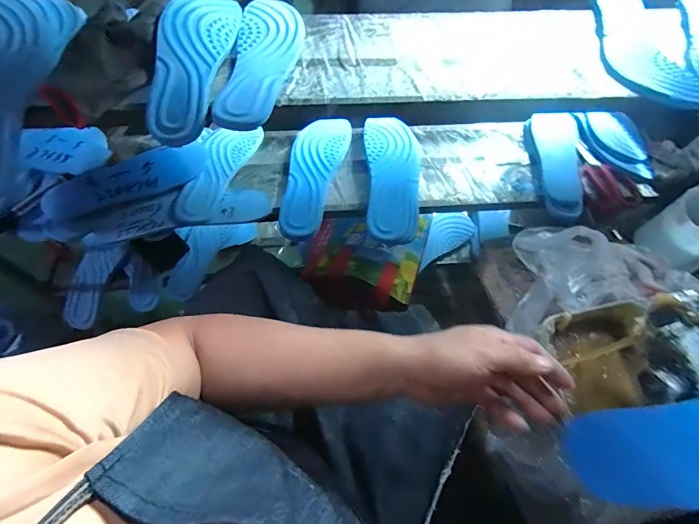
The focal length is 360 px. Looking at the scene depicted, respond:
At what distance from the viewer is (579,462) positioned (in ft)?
0.977

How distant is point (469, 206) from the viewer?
23.77 inches

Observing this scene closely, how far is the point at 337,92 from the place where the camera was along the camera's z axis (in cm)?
42.5

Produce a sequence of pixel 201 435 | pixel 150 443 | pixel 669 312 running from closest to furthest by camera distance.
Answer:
pixel 150 443, pixel 201 435, pixel 669 312

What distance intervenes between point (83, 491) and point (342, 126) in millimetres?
604

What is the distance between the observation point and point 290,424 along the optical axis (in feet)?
1.373

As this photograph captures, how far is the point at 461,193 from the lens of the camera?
606 millimetres

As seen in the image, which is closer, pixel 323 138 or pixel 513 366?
pixel 513 366

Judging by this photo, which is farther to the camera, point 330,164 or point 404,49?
point 330,164

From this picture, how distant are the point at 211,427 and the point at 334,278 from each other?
441 mm

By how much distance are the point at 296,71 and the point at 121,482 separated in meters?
0.439

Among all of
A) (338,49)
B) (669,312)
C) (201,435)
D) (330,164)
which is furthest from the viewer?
(330,164)

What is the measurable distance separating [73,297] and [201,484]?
69.3 cm

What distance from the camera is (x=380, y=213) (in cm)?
55.1

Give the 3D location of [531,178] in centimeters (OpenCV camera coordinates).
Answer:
(31.4, -14.4, 62.7)

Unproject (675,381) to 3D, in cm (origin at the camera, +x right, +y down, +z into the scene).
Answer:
(23.5, 8.6, 26.1)

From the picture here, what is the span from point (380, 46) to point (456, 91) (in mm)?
132

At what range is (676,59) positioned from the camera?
475mm

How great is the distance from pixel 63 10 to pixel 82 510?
50.7 centimetres

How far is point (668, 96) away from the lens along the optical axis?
44.5 centimetres

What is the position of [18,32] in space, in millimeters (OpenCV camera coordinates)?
(-359, -250, 393)

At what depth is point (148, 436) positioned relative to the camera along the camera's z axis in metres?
0.211
